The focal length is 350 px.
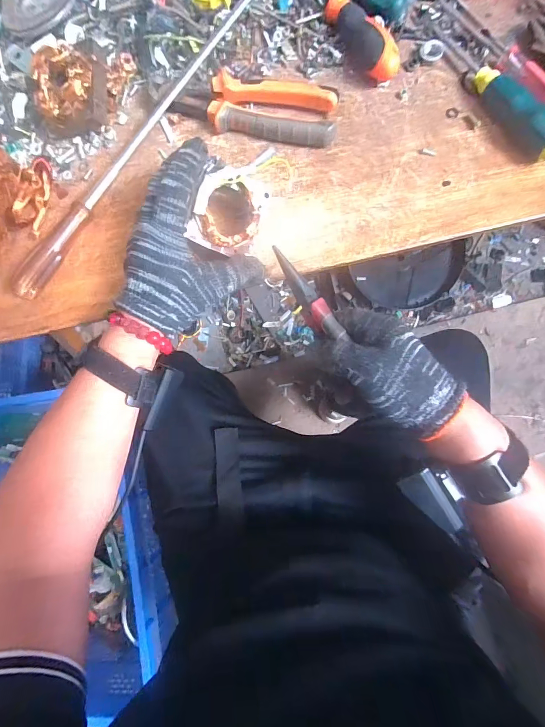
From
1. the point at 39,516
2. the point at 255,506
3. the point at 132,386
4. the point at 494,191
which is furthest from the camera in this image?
the point at 255,506

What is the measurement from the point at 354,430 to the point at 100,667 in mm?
734

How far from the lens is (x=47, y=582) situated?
23.5 centimetres

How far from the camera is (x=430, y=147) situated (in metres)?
0.36

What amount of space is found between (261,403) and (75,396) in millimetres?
758

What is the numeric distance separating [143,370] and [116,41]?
0.39 m

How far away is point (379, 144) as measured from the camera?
0.36 metres

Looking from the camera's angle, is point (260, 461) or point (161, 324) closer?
point (161, 324)

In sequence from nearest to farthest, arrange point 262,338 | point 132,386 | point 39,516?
1. point 39,516
2. point 132,386
3. point 262,338

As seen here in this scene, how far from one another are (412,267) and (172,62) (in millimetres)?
853

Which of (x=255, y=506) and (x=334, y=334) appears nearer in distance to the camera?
(x=334, y=334)

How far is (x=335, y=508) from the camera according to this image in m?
0.40

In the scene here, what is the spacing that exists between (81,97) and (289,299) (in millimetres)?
788

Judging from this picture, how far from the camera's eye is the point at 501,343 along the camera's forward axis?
3.425ft

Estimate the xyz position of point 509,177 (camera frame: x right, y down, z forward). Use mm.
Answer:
(228, -179, 349)

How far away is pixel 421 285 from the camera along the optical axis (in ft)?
3.45

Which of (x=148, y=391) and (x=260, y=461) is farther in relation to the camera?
(x=260, y=461)

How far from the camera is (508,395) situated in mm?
1017

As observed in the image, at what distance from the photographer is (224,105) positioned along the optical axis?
0.35 meters

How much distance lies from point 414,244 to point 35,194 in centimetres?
39.9

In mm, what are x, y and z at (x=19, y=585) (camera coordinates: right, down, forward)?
(-176, 154, 233)

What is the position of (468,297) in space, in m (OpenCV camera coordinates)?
(0.583, -0.197, 1.075)

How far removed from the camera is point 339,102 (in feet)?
1.23
